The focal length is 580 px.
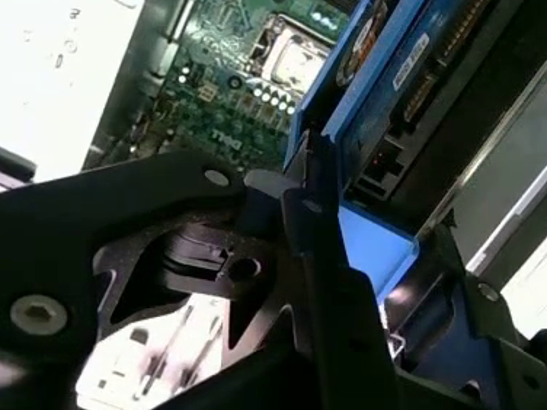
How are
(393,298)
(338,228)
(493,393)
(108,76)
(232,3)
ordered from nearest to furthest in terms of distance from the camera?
(493,393) < (338,228) < (393,298) < (108,76) < (232,3)

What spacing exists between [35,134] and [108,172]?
0.870 feet

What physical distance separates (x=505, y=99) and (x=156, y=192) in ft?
0.259

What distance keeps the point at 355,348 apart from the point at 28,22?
0.289 m

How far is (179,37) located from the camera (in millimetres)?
452

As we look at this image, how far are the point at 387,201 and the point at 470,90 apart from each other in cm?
3.2

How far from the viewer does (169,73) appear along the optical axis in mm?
464

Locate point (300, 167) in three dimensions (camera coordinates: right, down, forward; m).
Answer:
(0.007, -0.009, 0.142)

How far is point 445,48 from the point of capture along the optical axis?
0.124 meters

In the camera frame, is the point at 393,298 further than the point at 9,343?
Yes

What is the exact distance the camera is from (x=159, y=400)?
633 mm

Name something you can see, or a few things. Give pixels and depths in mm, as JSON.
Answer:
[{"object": "disk", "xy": [454, 45], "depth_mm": 123}]

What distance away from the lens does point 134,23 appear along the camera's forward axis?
307 mm

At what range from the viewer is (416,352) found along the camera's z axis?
0.410ft

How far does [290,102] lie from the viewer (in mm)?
463

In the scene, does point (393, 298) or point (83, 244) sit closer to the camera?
point (83, 244)

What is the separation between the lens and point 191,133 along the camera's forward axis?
1.568 feet

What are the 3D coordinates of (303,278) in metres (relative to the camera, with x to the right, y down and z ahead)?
(0.005, 0.012, 0.092)
